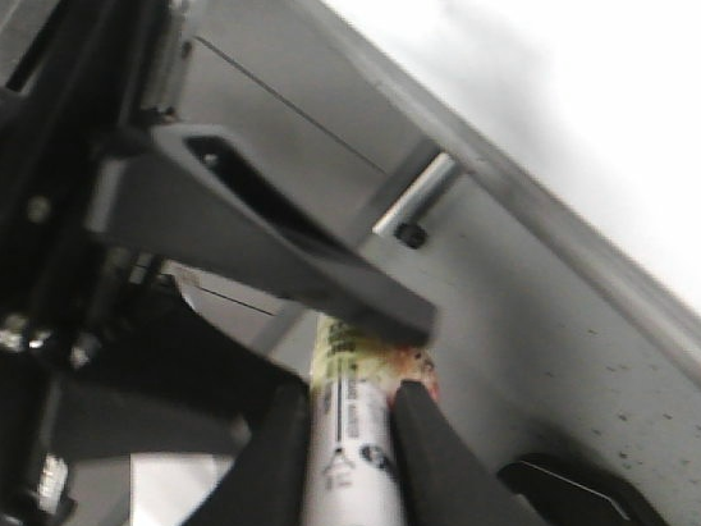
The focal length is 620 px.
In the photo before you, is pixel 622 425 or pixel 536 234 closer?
pixel 536 234

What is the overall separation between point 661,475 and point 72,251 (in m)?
1.08

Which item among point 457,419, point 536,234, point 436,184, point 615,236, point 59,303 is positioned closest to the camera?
point 59,303

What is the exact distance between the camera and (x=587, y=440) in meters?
1.10

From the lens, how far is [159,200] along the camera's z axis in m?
0.13

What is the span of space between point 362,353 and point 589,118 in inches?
4.72

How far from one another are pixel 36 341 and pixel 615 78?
0.17 metres

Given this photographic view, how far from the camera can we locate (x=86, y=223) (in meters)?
0.14

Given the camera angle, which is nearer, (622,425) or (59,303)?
(59,303)

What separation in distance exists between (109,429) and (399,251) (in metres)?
1.36

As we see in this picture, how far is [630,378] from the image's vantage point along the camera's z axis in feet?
3.56

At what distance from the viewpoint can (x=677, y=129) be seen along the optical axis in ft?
0.55

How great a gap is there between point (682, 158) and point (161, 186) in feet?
0.44

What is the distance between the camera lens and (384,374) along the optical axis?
12.1cm

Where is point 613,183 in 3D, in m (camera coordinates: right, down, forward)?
(0.083, -0.025, 0.198)

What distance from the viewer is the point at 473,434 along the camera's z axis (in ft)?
4.08

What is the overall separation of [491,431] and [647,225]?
3.616 ft

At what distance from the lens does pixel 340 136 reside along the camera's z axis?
125.0cm

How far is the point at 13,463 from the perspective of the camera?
0.541 ft

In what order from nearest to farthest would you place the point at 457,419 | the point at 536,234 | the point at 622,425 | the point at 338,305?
the point at 338,305, the point at 536,234, the point at 622,425, the point at 457,419

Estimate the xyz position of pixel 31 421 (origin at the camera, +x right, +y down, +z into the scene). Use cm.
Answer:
(-8.1, 4.0, 16.0)

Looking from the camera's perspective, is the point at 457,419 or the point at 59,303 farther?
the point at 457,419

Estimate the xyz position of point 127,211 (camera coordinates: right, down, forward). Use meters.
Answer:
(-0.045, -0.010, 0.127)
